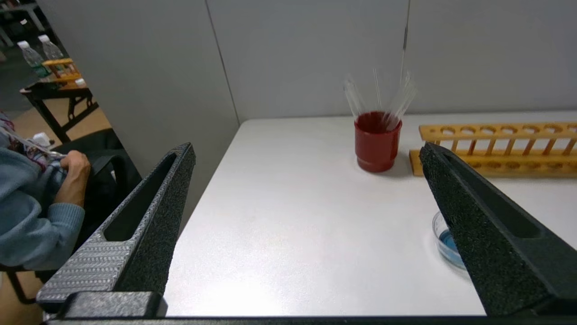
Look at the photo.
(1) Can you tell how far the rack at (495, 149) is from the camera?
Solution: ~20.8 in.
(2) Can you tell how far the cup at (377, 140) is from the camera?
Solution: ~19.4 in.
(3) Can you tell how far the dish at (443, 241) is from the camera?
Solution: ~15.7 in.
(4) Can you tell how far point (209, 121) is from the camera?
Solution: ~31.7 in.
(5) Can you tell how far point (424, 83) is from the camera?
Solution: ~24.9 in.
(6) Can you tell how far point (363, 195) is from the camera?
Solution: ~19.7 in.
